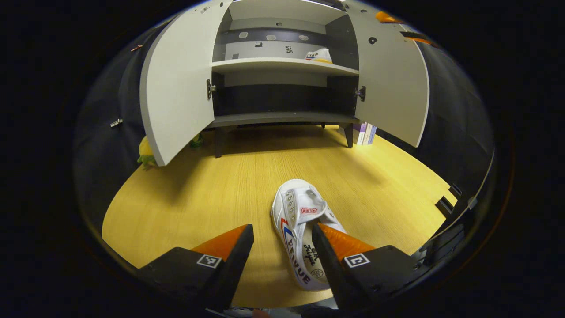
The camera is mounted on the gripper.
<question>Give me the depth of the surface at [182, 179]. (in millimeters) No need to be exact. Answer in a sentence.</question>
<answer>In this image, the depth of the surface at [182, 179] is roughly 322mm.</answer>
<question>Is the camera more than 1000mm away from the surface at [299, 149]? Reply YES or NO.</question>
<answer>NO</answer>
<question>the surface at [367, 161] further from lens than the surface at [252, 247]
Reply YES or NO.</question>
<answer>YES</answer>
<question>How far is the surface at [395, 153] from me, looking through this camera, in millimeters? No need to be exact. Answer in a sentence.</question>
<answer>Relative to the camera, the surface at [395, 153] sits at a depth of 470mm.</answer>
